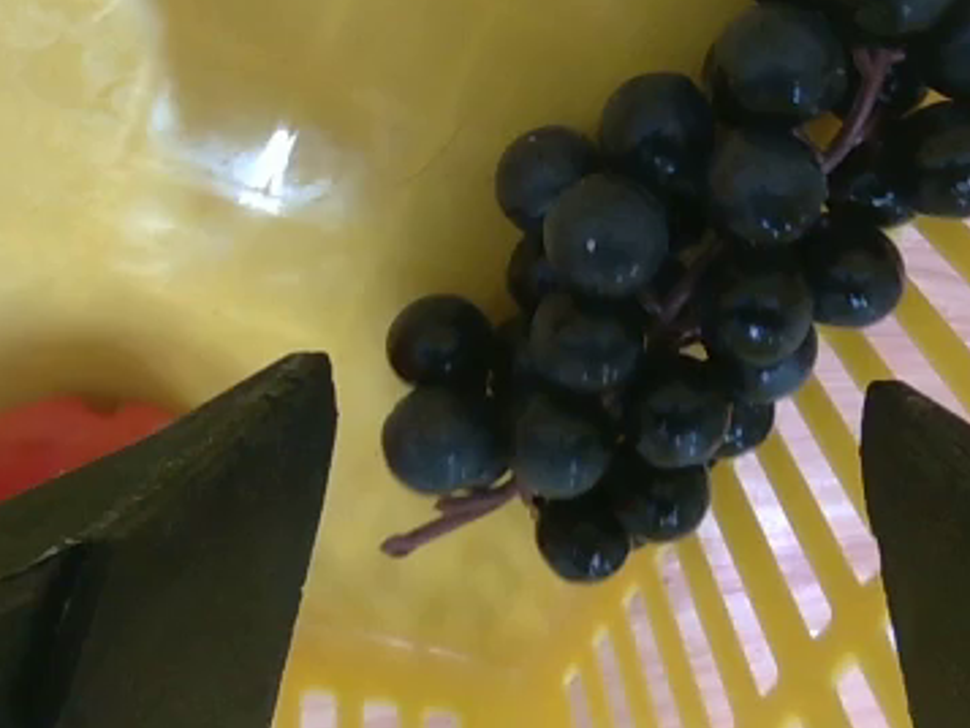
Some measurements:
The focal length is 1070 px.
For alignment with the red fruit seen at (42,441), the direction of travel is left.
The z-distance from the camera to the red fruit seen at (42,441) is 17.3 cm.
